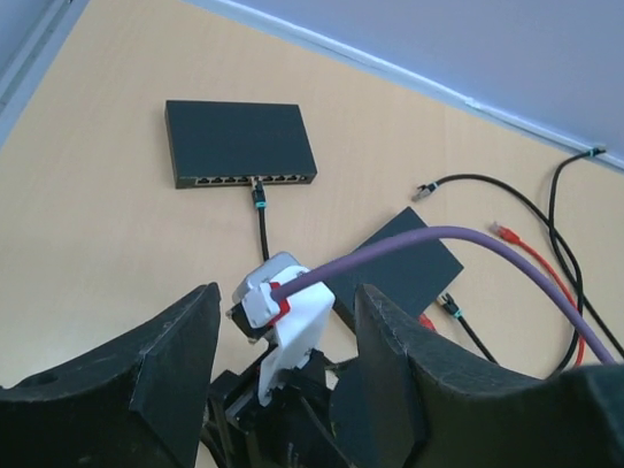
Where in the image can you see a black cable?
[259,197]

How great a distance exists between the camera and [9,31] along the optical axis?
1.612ft

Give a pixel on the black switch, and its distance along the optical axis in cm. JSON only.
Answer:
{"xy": [239, 144], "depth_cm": 49.9}

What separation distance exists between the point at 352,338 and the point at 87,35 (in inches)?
18.17

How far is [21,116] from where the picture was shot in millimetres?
449

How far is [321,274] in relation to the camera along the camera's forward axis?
229 millimetres

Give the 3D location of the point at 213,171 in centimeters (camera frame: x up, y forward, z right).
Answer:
(6.5, 47.2, -10.4)

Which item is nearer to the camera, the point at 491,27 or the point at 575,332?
the point at 575,332

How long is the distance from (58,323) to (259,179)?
0.24 meters

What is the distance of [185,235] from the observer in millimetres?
454

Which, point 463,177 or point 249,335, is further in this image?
point 463,177

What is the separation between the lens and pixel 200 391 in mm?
118

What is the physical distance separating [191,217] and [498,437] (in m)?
0.45

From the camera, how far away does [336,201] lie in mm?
539

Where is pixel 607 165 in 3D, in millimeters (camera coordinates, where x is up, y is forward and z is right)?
(120, 786, 514)

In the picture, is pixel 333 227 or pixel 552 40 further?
pixel 552 40

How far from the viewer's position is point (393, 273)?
49.1 centimetres

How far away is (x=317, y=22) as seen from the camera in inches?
25.78

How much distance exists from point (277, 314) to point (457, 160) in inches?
19.41
